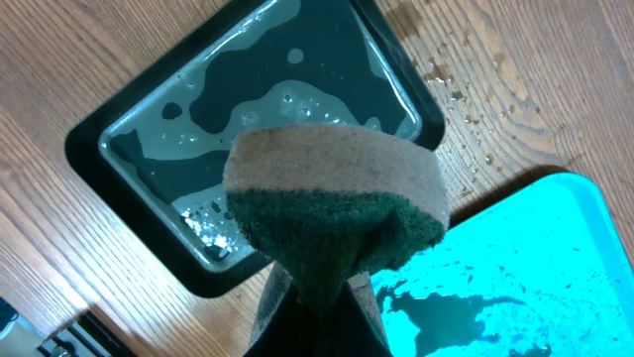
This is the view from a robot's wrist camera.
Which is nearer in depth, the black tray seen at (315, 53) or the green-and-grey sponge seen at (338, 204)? In this photo, of the black tray seen at (315, 53) and the green-and-grey sponge seen at (338, 204), the one closer to the camera is the green-and-grey sponge.
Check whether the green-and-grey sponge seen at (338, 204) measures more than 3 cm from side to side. yes
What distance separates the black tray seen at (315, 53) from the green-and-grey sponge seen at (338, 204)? From the black tray seen at (315, 53) to the green-and-grey sponge seen at (338, 204) it is 24.2 cm.
